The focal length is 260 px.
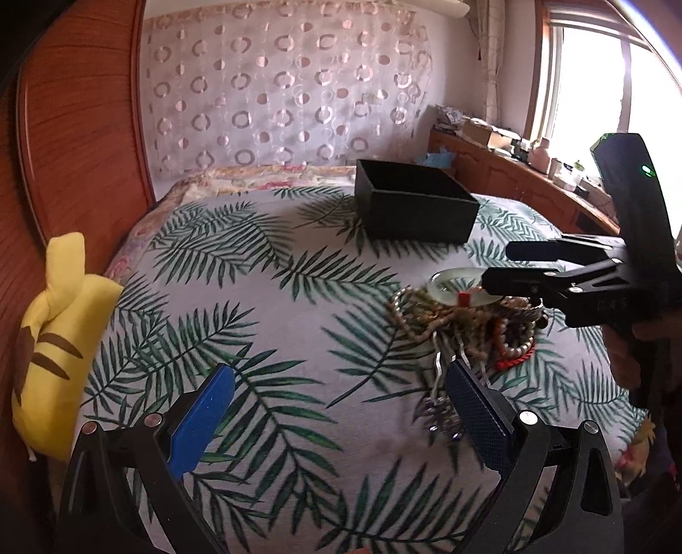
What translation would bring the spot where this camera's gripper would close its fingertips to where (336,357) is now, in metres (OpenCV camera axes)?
(-0.003, 0.010, 0.040)

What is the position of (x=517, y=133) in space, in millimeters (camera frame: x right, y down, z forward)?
(1383, -1225, 1424)

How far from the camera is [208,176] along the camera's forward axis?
44.17 inches

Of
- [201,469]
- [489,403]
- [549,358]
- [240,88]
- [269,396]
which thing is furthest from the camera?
[240,88]

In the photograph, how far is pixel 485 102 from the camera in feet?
4.851

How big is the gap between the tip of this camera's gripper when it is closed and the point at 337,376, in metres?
0.035

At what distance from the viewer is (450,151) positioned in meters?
1.756

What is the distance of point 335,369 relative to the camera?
0.164 m

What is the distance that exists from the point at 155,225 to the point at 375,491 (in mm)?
967

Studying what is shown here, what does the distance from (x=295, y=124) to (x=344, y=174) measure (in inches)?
35.38

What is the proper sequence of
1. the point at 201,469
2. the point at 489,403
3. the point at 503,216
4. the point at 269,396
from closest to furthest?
the point at 489,403 → the point at 201,469 → the point at 269,396 → the point at 503,216

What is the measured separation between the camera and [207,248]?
0.254 m

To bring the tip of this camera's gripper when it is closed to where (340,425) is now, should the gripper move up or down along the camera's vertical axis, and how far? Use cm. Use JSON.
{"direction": "down", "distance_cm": 4.2}

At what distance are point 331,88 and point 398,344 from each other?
2.096m

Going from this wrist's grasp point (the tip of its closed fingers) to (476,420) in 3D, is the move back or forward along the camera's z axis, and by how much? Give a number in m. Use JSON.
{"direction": "back", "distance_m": 0.055}

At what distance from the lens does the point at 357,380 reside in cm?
15.8

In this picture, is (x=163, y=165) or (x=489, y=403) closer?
(x=489, y=403)

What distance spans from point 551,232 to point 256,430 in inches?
21.08

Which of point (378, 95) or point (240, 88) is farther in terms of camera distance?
point (378, 95)

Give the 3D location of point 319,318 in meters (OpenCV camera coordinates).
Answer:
(-0.016, 0.021, 0.194)

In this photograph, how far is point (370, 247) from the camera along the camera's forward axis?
268mm

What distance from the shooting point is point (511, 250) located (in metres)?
0.205

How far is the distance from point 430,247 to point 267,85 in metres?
1.970

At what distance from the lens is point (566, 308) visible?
0.327ft

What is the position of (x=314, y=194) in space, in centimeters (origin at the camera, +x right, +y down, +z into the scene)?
(-3.9, -14.1, 36.5)

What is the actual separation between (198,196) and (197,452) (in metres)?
1.162

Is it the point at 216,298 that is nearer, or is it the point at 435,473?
the point at 435,473
